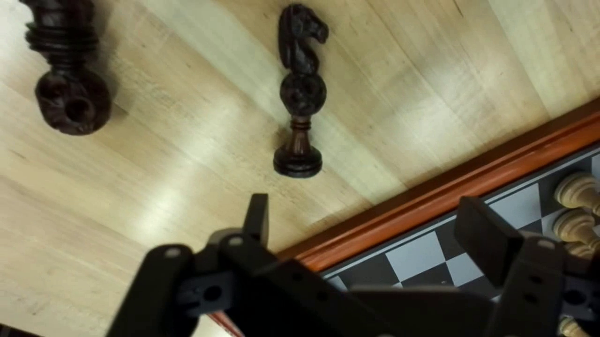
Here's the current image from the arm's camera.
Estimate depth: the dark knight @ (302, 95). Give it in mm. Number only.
177

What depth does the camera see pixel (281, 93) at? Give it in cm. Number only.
18.3

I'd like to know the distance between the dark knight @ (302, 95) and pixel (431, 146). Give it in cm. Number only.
10.9

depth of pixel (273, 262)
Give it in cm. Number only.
9.8

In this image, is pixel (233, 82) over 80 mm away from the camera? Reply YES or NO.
YES.

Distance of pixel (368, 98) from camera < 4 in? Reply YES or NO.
NO.

